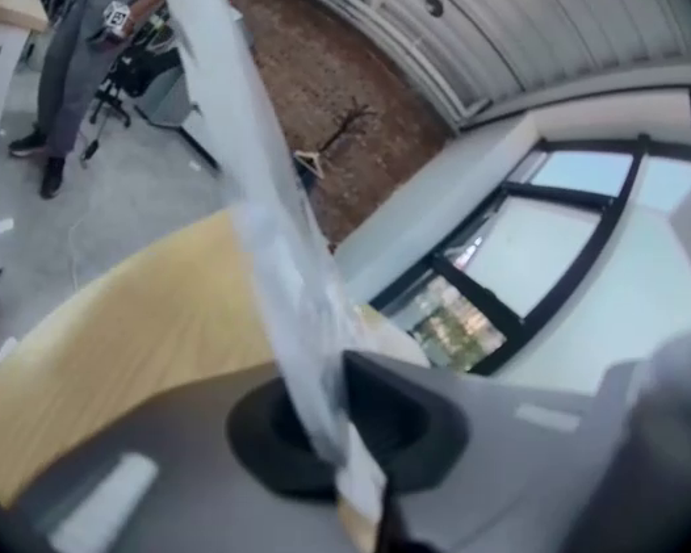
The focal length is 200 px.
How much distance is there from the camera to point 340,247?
7.643 ft

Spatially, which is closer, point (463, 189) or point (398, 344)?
point (398, 344)

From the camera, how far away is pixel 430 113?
1853 millimetres

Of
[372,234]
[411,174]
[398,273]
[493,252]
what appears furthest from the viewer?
[411,174]

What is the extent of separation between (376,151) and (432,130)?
809 millimetres

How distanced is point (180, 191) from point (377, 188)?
2055mm

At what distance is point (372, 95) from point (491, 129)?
137.6 centimetres

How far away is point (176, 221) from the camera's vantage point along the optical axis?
1.040m

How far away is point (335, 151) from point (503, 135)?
1.710 meters

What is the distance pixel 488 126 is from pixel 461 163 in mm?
794

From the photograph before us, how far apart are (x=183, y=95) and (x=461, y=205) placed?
9.876ft

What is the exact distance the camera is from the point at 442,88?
56.37 inches

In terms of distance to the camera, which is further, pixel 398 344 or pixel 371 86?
pixel 371 86

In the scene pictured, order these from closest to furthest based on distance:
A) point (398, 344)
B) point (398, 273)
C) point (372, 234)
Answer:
point (398, 344)
point (398, 273)
point (372, 234)

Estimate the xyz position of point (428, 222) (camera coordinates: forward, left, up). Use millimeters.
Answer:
(1330, -606, 379)

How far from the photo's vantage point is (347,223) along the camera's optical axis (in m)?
2.393

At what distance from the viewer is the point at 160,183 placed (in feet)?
3.440

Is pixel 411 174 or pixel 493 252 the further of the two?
pixel 411 174

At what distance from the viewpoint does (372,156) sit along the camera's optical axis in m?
2.059

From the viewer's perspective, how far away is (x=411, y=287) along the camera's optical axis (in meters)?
1.510

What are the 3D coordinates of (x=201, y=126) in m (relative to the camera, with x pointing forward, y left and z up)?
(1.662, 1.774, 1.793)

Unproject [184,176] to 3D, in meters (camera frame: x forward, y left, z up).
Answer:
(1.339, 1.469, 0.873)

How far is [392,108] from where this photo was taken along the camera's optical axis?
1809 mm
